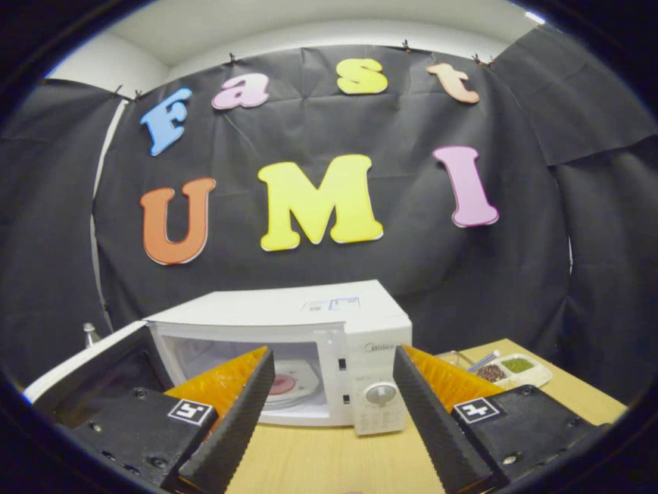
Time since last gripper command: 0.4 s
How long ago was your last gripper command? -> 0.4 s ago
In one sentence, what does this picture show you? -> It shows a gripper facing an open white appliance on a wooden table, in front of a dark backdrop with colourful lettering.
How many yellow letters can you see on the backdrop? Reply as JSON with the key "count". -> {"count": 2}
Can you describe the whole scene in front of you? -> A white microwave with its door open sits on a light wooden table, with a plate-like item inside and a white tray of small items to its right. Behind it hangs a black cloth backdrop decorated with large colourful letters. The two jaws of my gripper, with orange and black parts, reach in from the bottom of the view.
i need the depth for the microwave at (291, 314)
Report lengths in centimetres. -> I'd estimate 35 centimeters.
